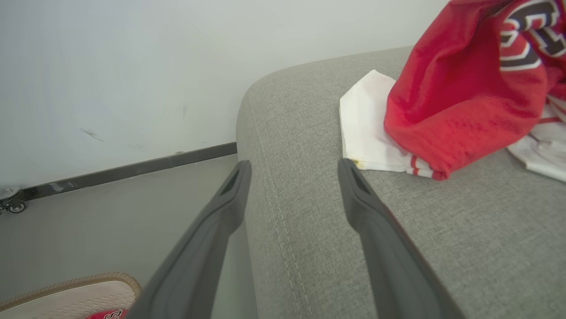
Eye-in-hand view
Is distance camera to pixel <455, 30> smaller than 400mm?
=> Yes
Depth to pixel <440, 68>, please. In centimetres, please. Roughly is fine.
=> 17
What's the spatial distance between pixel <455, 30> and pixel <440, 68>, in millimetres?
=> 28
